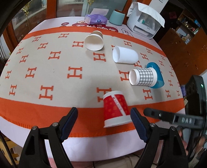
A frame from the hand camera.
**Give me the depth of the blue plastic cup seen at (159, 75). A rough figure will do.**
around 0.25 meters

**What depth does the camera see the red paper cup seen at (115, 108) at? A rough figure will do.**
around 0.16 meters

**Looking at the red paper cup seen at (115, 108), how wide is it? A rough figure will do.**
around 0.05 meters

